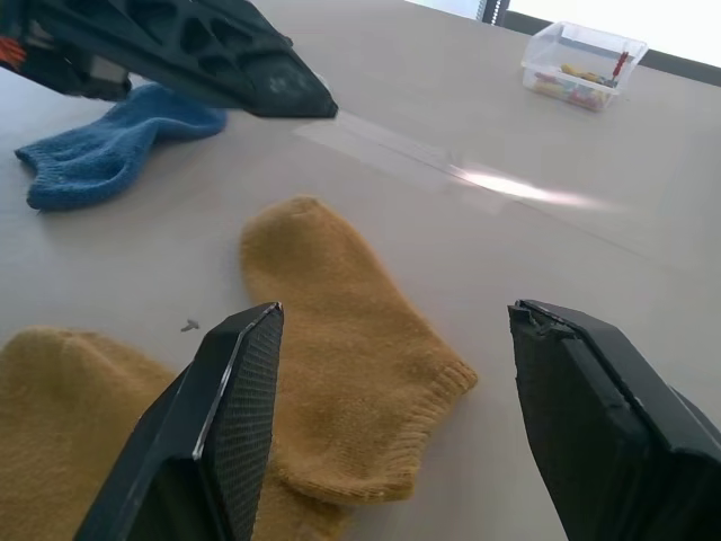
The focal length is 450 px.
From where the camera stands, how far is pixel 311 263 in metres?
0.232

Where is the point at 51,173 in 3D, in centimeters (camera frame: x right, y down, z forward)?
(-18.6, -5.9, 27.1)

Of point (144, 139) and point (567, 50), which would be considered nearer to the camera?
point (144, 139)

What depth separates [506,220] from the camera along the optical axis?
0.970 ft

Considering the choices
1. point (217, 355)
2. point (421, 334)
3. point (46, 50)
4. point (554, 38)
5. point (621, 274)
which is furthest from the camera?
point (554, 38)

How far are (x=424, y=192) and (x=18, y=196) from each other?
257 millimetres

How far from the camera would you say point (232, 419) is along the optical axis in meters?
0.066

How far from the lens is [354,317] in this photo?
0.706 ft

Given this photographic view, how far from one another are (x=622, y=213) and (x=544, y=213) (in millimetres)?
60

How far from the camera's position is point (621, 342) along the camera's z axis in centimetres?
7.2

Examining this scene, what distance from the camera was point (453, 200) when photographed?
307 millimetres

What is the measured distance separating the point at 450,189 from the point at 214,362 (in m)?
0.271

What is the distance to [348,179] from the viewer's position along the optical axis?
1.022 feet

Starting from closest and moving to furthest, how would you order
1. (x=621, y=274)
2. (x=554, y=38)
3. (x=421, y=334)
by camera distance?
(x=421, y=334) < (x=621, y=274) < (x=554, y=38)

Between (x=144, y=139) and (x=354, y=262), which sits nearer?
(x=354, y=262)

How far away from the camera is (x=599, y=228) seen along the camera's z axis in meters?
0.299

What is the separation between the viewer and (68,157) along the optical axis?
28.8 centimetres

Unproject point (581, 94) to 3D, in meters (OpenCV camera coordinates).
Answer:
(0.227, -0.174, 0.437)

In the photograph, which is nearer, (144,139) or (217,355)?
(217,355)

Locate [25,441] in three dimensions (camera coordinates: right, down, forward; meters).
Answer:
(-0.121, 0.063, 0.162)

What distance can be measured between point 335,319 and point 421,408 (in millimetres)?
62

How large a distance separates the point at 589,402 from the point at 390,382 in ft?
0.417

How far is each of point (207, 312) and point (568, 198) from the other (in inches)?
10.23
